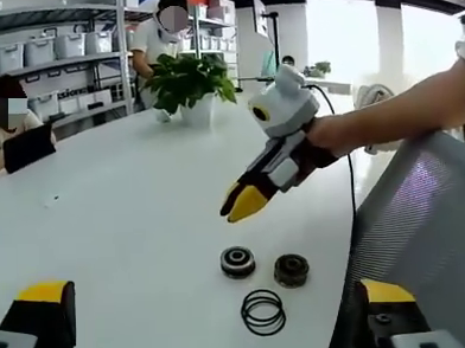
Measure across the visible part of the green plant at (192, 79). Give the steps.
Actual size ≈ 30.8 cm
Endpoints: (148, 87), (227, 73)
Apparent size = √((227 − 148)² + (87 − 73)²) = 80 px
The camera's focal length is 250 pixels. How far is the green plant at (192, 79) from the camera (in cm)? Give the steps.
Depth = focal length × actual size ÷ apparent size = 250 × 30.8 ÷ 80 = 96.2 cm
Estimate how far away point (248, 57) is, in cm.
546.3
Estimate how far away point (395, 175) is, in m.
0.32
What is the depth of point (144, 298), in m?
0.26
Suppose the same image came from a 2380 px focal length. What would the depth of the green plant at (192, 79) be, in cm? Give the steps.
Depth = focal length × actual size ÷ apparent size = 2380 × 30.8 ÷ 80 = 916.3 cm
